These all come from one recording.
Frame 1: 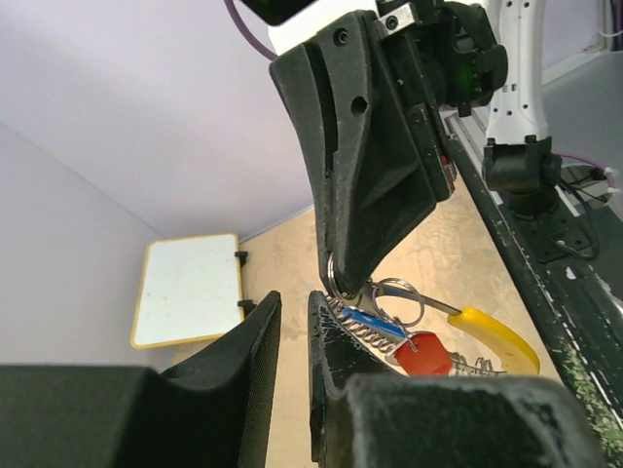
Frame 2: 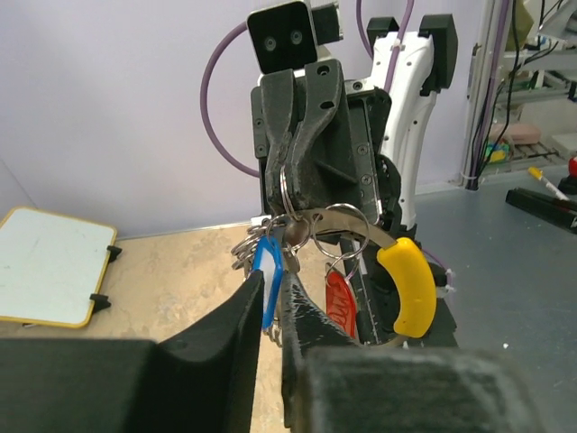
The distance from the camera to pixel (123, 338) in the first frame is 77.1 centimeters.
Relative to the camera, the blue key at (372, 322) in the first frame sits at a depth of 15.5 centimeters.
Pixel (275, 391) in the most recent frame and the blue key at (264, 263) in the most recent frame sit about 43.5 centimeters from each other.
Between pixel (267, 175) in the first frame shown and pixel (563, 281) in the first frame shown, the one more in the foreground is pixel (563, 281) in the first frame shown.
